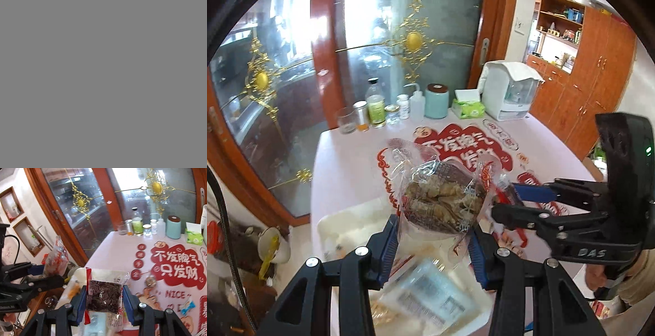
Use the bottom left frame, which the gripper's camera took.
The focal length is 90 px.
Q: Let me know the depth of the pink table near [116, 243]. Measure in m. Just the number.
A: 0.641
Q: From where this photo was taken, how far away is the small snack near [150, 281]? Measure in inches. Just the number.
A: 12.8
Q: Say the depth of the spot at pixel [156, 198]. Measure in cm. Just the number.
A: 48.0
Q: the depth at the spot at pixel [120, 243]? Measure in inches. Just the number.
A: 24.9
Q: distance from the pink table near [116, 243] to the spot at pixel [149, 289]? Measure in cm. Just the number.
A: 39.0
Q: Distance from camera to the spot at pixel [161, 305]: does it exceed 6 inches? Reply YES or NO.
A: YES
